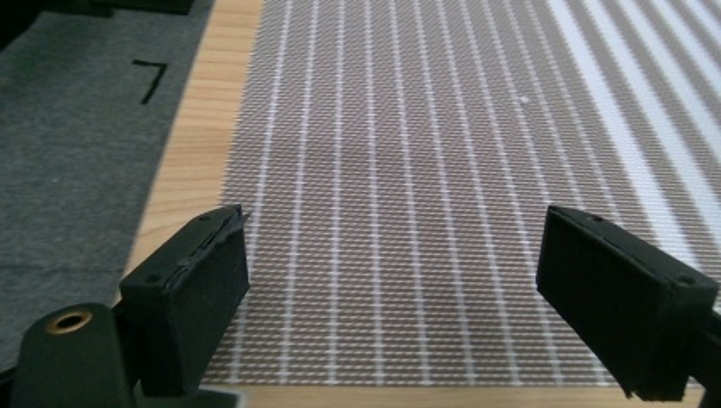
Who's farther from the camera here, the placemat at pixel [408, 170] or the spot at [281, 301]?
It would be the placemat at pixel [408, 170].
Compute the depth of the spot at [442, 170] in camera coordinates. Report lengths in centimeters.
Roughly 14 centimeters.
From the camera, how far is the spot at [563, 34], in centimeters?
The depth is 19 centimeters.
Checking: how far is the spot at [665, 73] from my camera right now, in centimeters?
I'd say 18 centimeters.
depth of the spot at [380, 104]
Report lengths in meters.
Roughly 0.15 meters.
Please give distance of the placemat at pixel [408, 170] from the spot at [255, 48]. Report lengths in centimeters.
Just about 9 centimeters.
